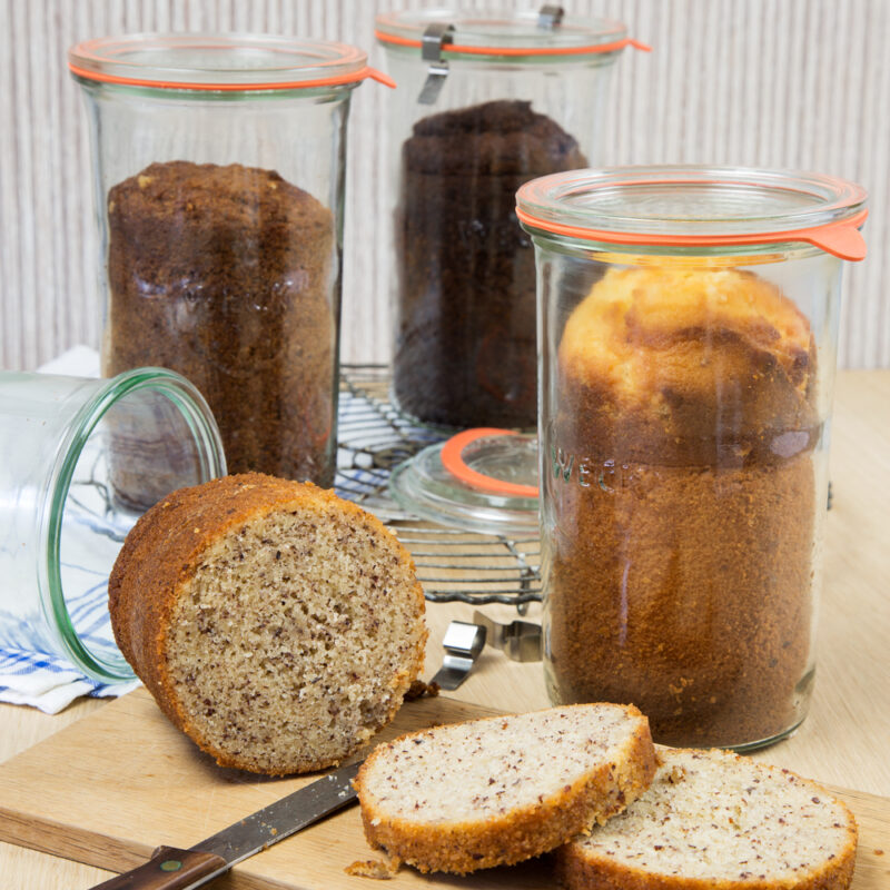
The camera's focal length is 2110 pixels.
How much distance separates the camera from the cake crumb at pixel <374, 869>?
60.7 cm
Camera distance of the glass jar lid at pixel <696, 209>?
69.6 cm
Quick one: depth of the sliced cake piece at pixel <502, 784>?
61.6 cm
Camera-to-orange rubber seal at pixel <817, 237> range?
63.2 cm
